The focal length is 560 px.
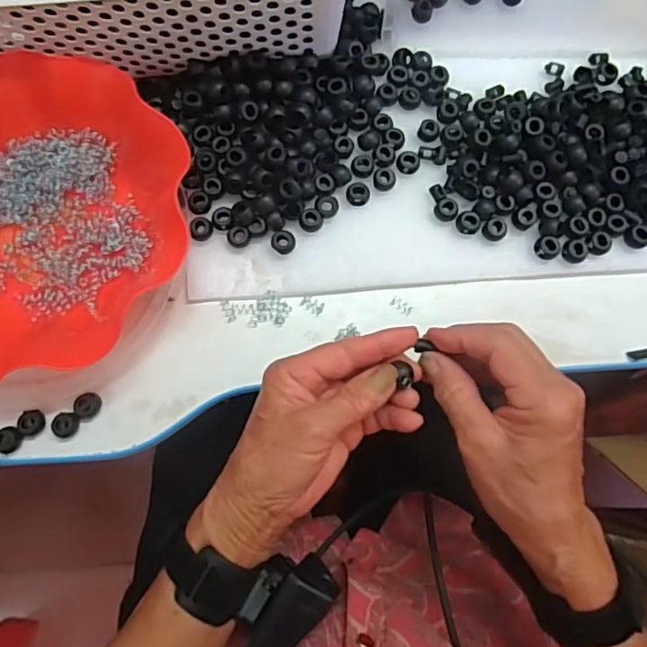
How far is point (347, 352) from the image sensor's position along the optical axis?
1.141ft

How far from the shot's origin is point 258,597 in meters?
0.348

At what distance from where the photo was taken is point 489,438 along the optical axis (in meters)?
0.315

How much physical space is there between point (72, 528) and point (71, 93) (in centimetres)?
107.5

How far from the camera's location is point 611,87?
44.0cm

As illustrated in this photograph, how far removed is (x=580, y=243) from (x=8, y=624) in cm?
107.2

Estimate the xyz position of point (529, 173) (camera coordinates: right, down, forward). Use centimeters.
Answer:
(15.1, -11.1, 40.5)

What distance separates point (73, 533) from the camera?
120.9cm

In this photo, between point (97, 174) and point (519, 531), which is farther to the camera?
point (97, 174)

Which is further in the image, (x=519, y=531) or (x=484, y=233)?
(x=484, y=233)

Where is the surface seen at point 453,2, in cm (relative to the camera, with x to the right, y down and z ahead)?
(11.0, -27.2, 44.9)

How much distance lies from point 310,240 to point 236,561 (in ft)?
0.713

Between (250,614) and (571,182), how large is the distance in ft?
1.199

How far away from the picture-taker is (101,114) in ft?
1.288

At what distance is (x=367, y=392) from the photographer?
1.111ft

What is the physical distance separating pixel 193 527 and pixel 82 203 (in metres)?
0.248

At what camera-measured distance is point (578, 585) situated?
1.028 ft

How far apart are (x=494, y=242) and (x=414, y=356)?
0.410ft

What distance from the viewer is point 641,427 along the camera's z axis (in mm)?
1047

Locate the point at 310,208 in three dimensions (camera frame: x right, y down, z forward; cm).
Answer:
(-1.0, -8.8, 40.9)

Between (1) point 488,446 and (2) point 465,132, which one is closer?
(1) point 488,446

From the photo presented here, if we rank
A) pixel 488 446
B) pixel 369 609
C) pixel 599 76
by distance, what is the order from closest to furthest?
pixel 488 446
pixel 369 609
pixel 599 76

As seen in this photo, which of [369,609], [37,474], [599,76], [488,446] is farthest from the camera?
[37,474]
